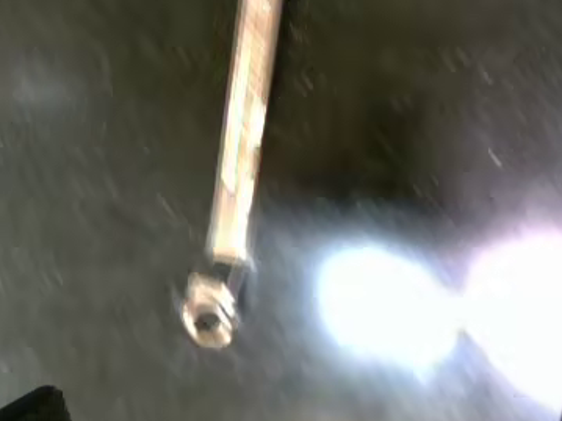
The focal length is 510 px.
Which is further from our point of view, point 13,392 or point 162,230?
point 13,392

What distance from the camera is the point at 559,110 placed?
0.544ft

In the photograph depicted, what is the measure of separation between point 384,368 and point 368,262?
0.139 ft

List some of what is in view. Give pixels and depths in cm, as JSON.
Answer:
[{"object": "wrench", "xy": [238, 135], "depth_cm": 19.1}]

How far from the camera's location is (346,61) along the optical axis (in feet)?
0.590

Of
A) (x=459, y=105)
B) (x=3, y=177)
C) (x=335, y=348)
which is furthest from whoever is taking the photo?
(x=3, y=177)

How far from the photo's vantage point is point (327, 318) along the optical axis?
0.635ft

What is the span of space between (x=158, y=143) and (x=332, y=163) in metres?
0.068

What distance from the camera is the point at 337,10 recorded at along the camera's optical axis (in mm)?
179

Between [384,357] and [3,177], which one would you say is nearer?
[384,357]

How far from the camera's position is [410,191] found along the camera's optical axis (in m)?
0.180

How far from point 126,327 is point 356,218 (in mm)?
108

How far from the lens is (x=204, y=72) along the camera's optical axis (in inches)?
7.55

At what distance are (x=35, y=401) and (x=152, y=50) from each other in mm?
139

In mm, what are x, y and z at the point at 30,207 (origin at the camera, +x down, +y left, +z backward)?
(-1, 104, -216)

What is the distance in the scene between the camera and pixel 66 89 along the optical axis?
0.672 feet

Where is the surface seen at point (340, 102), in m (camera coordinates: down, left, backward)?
(-0.038, -0.021, -0.182)

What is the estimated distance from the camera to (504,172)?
17.2 centimetres
